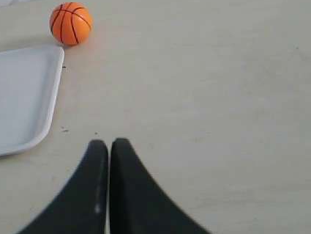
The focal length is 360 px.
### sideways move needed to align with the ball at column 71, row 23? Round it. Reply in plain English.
The lateral shift required before the jaws line up with the ball at column 71, row 23 is 5 cm to the left.

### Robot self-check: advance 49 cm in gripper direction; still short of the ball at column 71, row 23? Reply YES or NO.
NO

